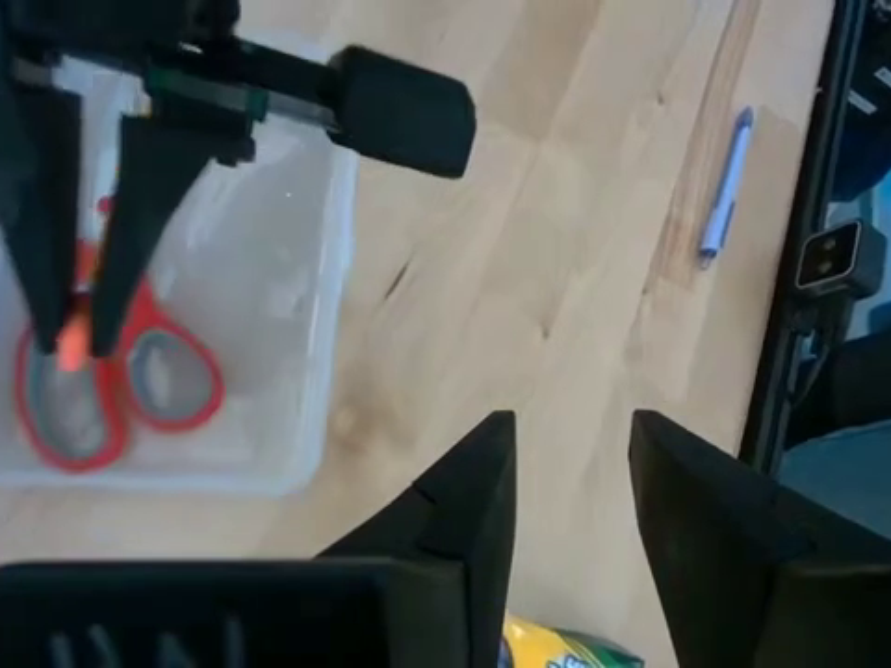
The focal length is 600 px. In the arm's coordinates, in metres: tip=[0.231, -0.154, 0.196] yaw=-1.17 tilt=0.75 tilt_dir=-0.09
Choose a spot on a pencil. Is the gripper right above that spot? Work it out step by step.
Pencil: pixel (78, 334)
Spot straight below the gripper: (365, 493)
Error right in the picture ≈ -0.104 m
Error up in the picture ≈ 0.037 m
Picture right, in the arm's axes = (cos(yaw), sin(yaw)) = (cos(-1.17), sin(-1.17)) = (0.390, -0.921)
Picture up, in the arm's axes = (-sin(yaw), cos(yaw)) = (0.921, 0.390)
Move = error right * picture right + error up * picture up = -0.104 * (0.390, -0.921) + 0.037 * (0.921, 0.390) = (-0.006, 0.110) m
Goal = tip + move = (0.231, -0.154) + (-0.006, 0.110) = (0.225, -0.044) m
Distance to move = sqrt((-0.006)^2 + 0.110^2) = 0.110 m
Lined up (within 0.02 m)? 0.110 >= 0.02, so no
